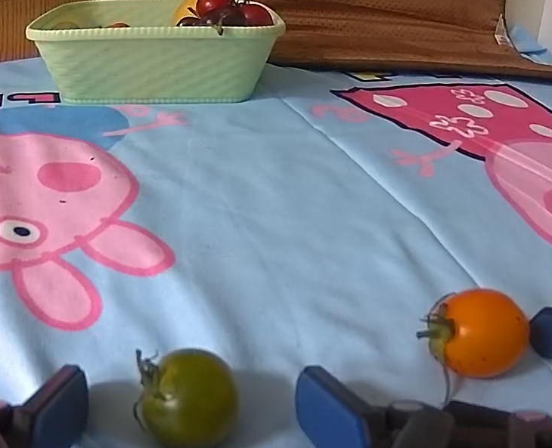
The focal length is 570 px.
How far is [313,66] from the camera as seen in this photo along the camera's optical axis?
0.466m

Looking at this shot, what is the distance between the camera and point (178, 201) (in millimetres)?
252

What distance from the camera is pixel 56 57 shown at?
0.329m

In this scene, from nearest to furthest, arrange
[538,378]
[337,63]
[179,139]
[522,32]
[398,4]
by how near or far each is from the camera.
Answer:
1. [538,378]
2. [179,139]
3. [337,63]
4. [398,4]
5. [522,32]

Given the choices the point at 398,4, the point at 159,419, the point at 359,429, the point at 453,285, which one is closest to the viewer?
the point at 359,429

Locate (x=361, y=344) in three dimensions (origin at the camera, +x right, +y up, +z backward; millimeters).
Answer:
(29, -41, -187)

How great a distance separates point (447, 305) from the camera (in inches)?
7.00

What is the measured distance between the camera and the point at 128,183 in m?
0.256

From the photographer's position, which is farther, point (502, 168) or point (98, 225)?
point (502, 168)

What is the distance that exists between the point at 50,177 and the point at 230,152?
0.095 m

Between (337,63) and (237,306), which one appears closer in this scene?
(237,306)

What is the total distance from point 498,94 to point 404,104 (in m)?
0.129

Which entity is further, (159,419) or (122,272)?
(122,272)

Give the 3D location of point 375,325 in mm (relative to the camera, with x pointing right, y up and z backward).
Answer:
(36, -36, -195)

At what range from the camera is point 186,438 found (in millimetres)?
136

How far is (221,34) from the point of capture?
325 mm

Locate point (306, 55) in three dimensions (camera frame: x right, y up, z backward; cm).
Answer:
(2.9, 14.6, -47.5)

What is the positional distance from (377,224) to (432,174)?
0.237ft

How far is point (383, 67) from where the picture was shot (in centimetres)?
48.2

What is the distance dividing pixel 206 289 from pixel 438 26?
0.565 m

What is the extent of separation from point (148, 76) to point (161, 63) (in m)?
0.013

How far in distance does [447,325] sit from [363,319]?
1.37 inches

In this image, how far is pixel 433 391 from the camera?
17.3cm
